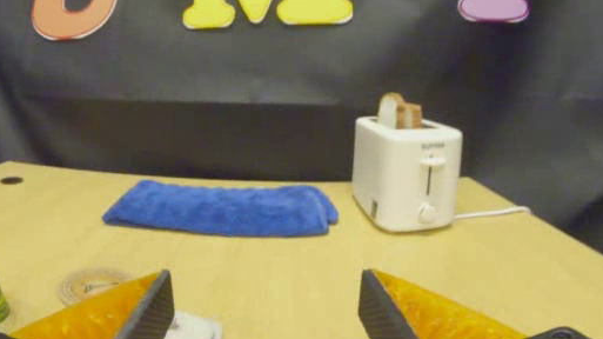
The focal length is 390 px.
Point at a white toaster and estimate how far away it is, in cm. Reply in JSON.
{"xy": [407, 158], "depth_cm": 51.4}
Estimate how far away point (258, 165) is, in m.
0.847
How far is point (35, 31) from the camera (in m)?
0.853
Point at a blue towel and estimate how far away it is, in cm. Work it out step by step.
Pixel: (255, 211)
Endpoints: (113, 205), (337, 212)
Apparent span = sqrt((337 - 113)^2 + (212 - 205)^2) = 224 px
True span ≈ 37.6 cm
Depth = focal length * true span / apparent span = 390 * 37.6 / 224 = 65.5 cm
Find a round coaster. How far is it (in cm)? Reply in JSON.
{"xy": [88, 281], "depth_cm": 38.3}
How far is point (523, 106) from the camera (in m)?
0.671
